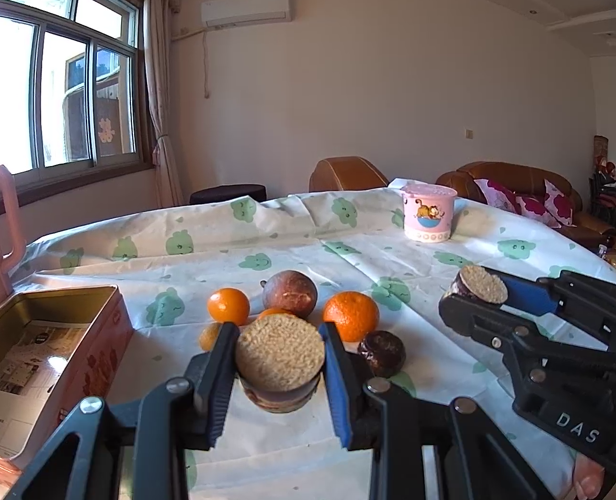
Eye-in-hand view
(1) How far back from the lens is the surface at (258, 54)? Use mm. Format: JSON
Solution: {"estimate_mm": 2144}
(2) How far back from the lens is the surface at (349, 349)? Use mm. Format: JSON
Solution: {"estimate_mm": 218}
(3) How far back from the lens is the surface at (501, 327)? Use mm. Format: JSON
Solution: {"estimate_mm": 108}
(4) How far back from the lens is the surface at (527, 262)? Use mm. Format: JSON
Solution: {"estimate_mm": 341}
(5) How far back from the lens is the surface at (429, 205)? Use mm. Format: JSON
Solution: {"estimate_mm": 439}
